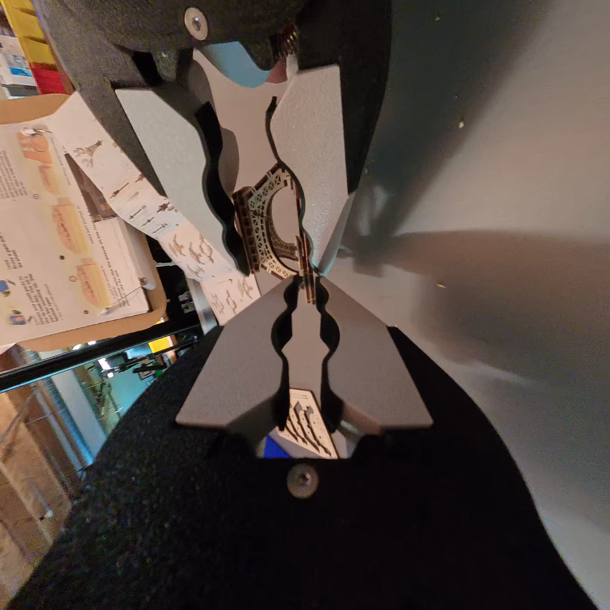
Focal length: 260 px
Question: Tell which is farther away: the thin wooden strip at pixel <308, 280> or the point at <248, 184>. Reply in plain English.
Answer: the point at <248, 184>

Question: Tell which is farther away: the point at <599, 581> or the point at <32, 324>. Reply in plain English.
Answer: the point at <32, 324>

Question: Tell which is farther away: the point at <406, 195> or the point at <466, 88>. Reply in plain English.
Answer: the point at <406, 195>

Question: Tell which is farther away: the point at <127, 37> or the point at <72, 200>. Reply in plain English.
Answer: the point at <72, 200>

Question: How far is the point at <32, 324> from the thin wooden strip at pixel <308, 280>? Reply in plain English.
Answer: The distance is about 19.5 inches.

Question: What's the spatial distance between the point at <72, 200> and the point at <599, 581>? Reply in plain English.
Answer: The distance is about 23.8 inches.

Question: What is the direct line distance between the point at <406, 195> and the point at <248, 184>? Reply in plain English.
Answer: It's about 7.1 inches.

